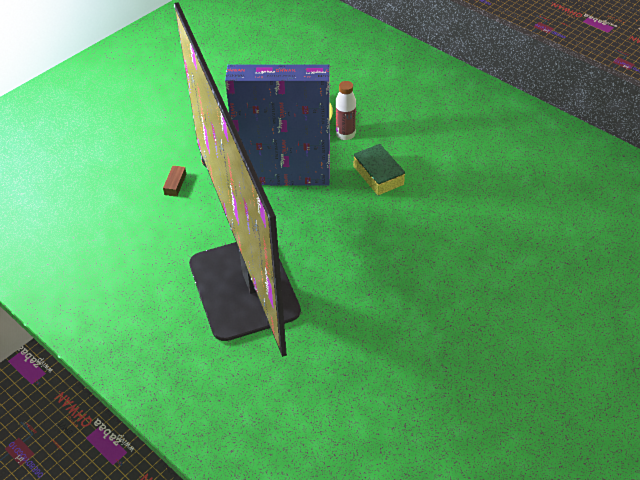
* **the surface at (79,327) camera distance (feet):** 5.1
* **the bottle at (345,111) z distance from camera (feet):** 5.9
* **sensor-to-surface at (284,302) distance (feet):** 5.1
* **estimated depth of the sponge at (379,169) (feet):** 5.8
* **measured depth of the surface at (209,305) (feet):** 5.1
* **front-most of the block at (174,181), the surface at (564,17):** block at (174,181)
